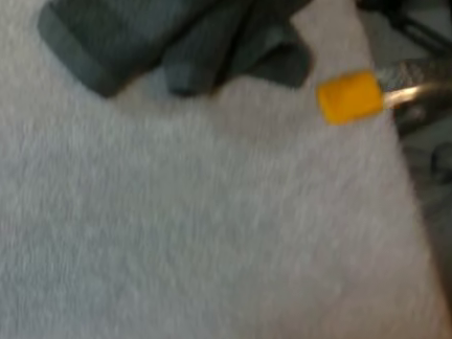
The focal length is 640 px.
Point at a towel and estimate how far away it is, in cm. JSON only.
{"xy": [209, 38], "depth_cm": 35.8}
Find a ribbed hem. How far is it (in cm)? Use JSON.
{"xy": [84, 67], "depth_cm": 37.7}
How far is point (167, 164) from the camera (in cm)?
37.1
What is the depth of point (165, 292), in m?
0.35
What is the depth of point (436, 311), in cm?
33.6
